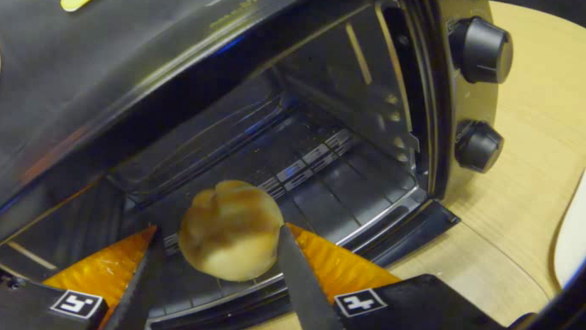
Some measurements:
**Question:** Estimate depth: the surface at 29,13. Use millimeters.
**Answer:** 262 mm

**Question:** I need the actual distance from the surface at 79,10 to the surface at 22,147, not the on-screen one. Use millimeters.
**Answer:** 340 mm

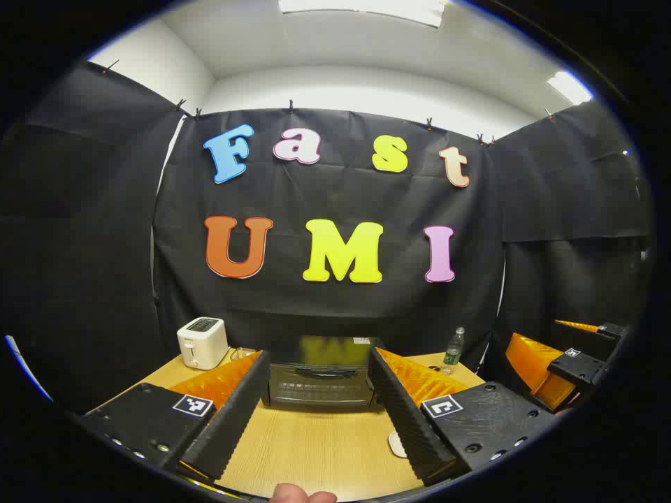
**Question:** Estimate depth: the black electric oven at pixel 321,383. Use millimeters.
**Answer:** 444 mm

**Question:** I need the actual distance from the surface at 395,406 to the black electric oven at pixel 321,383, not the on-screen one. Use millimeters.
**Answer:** 455 mm

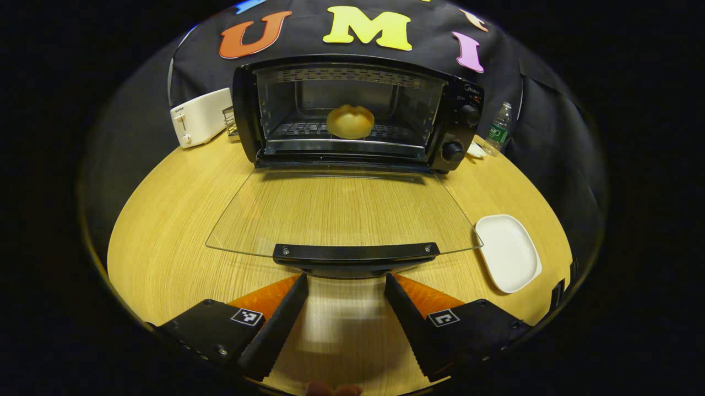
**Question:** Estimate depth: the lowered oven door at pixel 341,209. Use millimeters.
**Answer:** 210 mm

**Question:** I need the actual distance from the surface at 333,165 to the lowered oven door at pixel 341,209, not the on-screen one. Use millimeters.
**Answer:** 79 mm

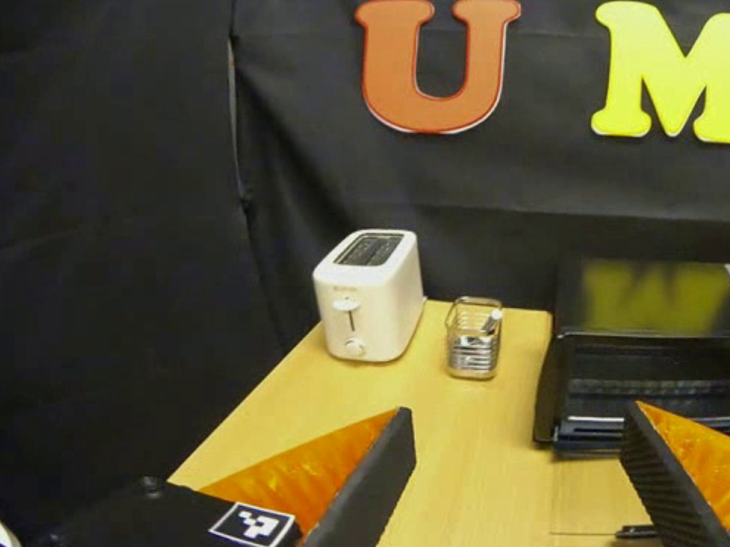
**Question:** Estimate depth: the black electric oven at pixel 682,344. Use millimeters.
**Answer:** 372 mm

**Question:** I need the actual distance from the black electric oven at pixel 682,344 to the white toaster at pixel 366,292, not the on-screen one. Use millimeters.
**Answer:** 407 mm

